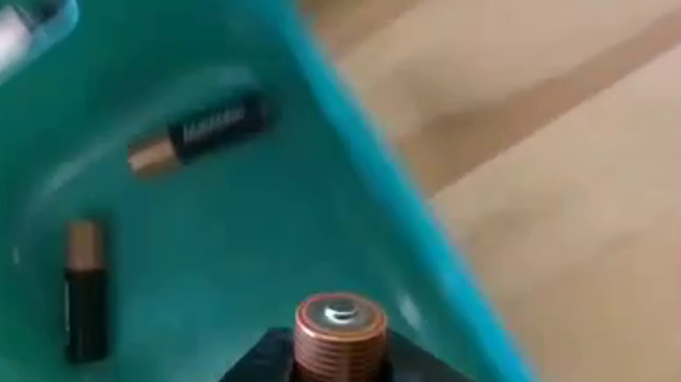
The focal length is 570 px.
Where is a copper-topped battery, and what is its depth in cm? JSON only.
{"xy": [341, 320], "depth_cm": 8.5}
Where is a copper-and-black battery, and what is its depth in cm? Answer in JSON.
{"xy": [233, 121], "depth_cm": 18.4}
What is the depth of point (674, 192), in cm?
18.1
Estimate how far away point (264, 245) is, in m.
0.20
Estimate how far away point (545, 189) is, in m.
0.19
